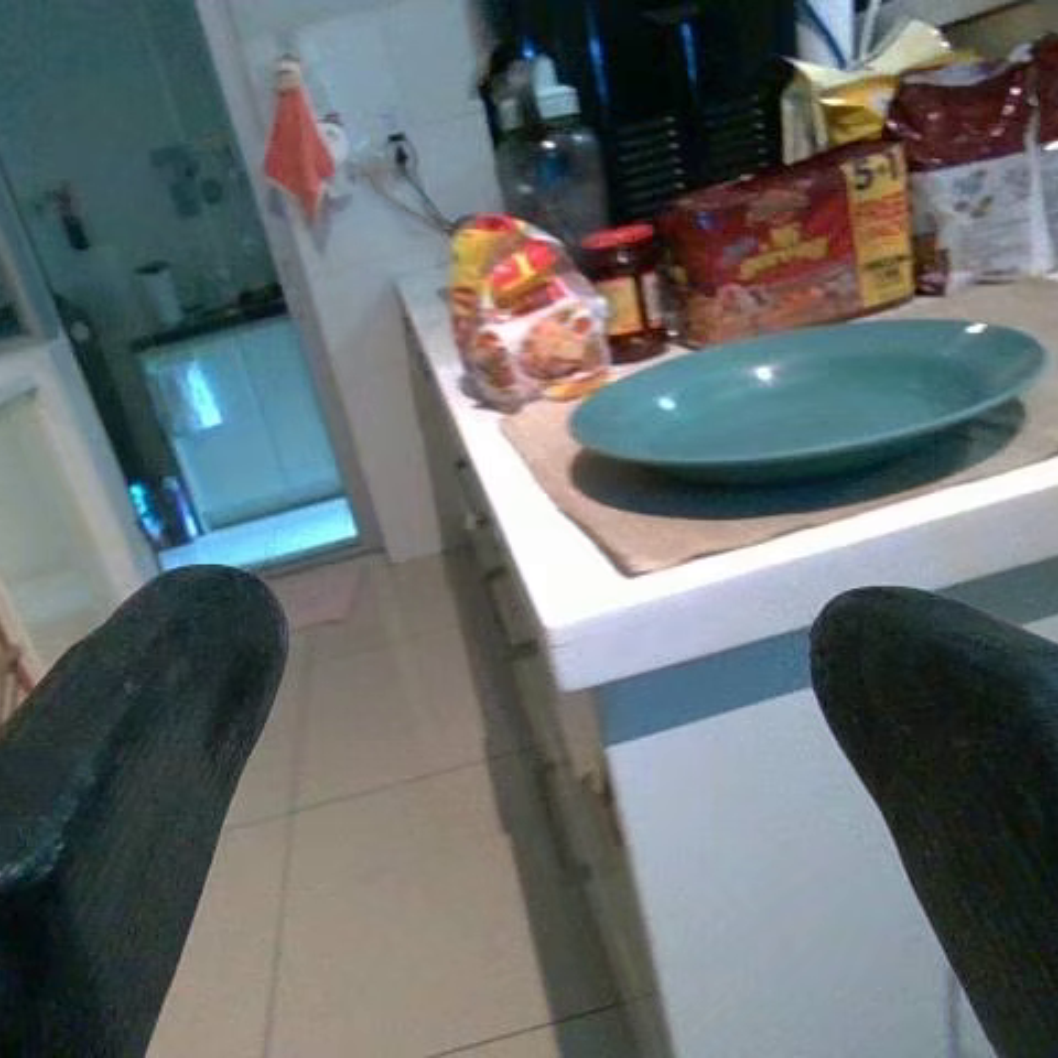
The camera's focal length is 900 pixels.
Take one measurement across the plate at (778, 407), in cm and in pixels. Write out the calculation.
Physical size ≈ 21.5 cm
Edge pixels: (577, 439), (1043, 367)
Size in the image = √((1043 − 577)² + (439 − 367)²) = 472 px
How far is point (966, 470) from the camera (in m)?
0.382
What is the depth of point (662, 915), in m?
0.432
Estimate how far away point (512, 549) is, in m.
0.431
